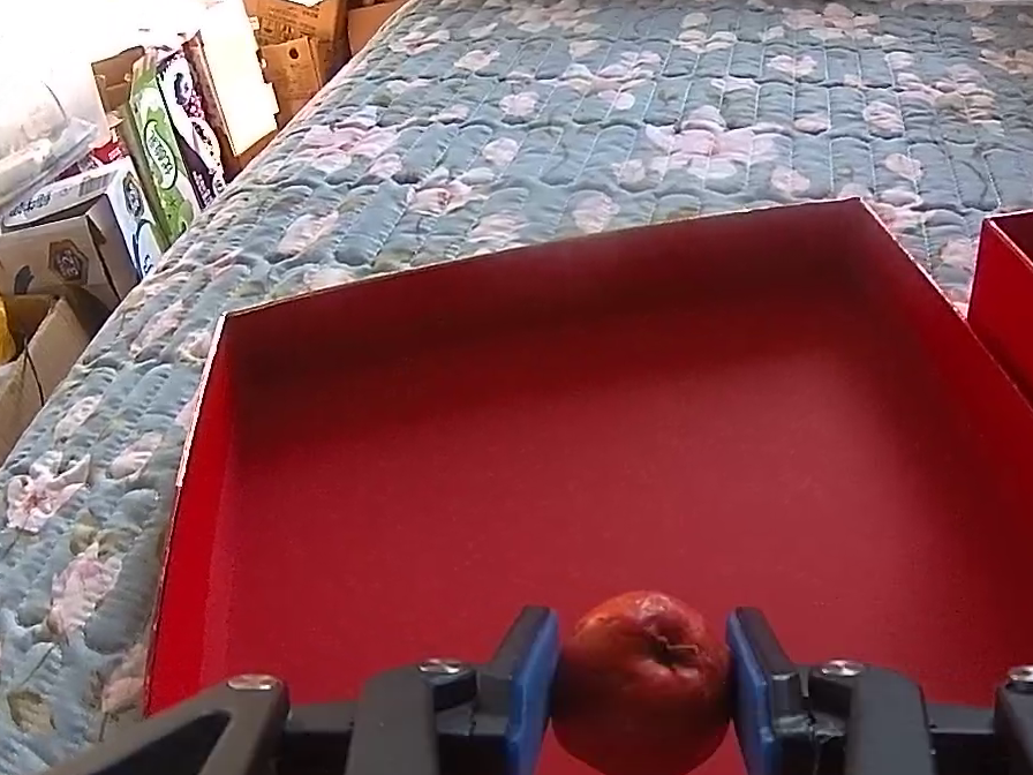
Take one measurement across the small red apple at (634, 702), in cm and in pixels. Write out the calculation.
Physical span ≈ 3.0 cm
Opposite edges: (593, 767), (695, 610)
Span in pixels = √((695 - 593)² + (767 - 610)²) = 187 px
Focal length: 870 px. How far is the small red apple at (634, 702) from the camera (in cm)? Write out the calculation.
Depth = focal length · physical span / span in pixels = 870 · 3.0 / 187 = 14.0 cm
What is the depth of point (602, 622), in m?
0.134
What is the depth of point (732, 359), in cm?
29.2
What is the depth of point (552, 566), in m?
0.236
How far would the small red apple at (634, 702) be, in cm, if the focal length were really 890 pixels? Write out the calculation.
Depth = focal length · physical span / span in pixels = 890 · 3.0 / 187 = 14.3 cm
